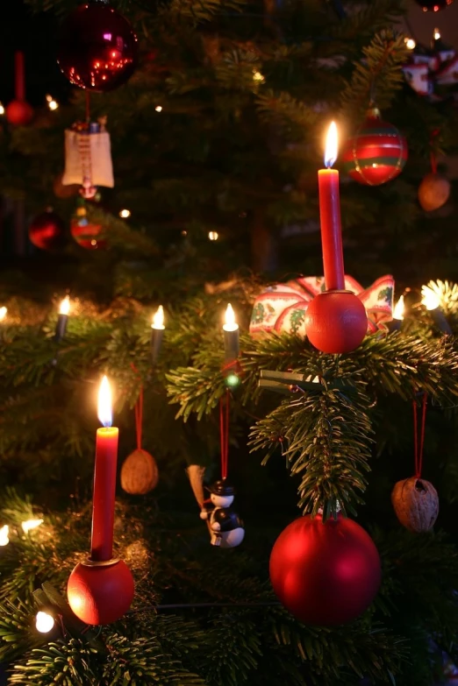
the red christmas bauble at (325,569) camera range - 59.1 cm
the snowman figurine at (222,516) camera range - 71.6 cm
the hanging striped bauble at (375,152) camera range - 83.4 cm
